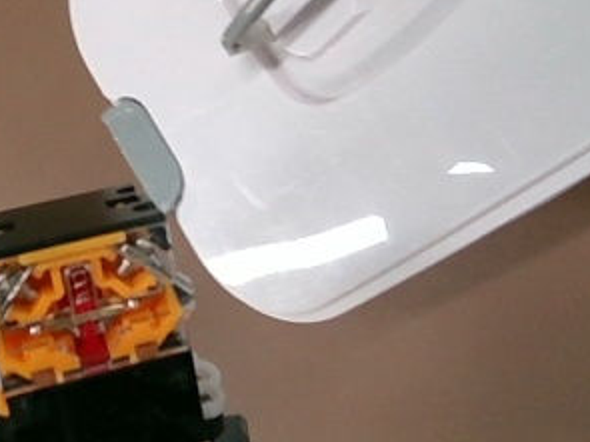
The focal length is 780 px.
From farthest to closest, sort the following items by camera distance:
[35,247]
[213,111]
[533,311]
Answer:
[533,311] > [213,111] > [35,247]

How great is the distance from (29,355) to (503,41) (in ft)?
0.70

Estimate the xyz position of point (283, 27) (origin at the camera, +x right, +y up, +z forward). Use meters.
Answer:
(-0.006, 0.083, 0.330)

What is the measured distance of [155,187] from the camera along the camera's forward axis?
0.39 meters

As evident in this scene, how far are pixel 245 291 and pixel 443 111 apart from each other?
0.13 metres

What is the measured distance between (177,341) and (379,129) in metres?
0.20

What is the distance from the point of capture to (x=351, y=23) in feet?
1.03

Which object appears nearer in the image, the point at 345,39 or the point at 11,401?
the point at 11,401

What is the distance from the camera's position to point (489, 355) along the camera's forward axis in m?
0.49

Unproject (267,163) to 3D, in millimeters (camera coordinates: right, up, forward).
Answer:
(-13, 26, 351)

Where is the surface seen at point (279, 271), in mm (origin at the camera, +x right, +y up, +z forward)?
(-8, -23, 362)

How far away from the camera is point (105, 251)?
129mm

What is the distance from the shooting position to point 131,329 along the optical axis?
0.13 m

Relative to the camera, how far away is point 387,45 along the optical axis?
30.6cm

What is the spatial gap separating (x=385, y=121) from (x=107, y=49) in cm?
16.1

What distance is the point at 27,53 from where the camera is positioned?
2.243 feet

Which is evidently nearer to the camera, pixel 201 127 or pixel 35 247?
pixel 35 247

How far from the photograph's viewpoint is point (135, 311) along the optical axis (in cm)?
13.3

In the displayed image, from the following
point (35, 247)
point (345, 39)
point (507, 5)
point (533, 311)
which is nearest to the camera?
point (35, 247)

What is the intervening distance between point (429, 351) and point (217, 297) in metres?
0.18

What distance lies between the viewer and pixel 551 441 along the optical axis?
1.575ft

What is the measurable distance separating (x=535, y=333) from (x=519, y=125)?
0.701 ft

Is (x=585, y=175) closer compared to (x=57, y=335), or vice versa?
(x=57, y=335)
